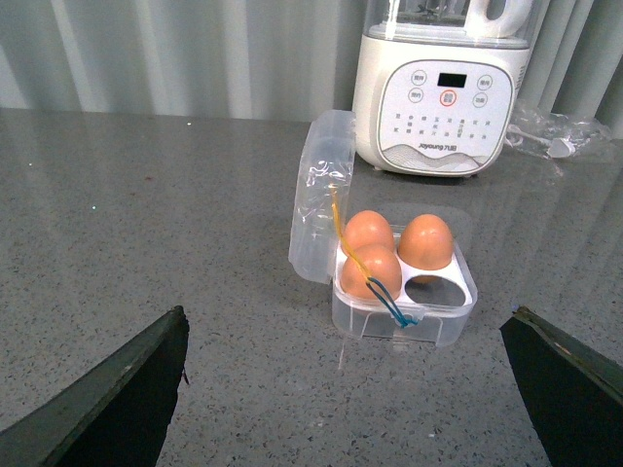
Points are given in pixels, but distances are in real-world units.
The distance from the spot at 608,286 to the spot at 334,65 is 53.9cm.
From the camera's viewpoint, the farther of the spot at 16,300 and the spot at 608,286 is the spot at 608,286.
Seen from the camera, the spot at 201,371 lies at a depth of 24.4cm.
From the viewpoint of this photo, the spot at 538,204 is 48.2cm away.
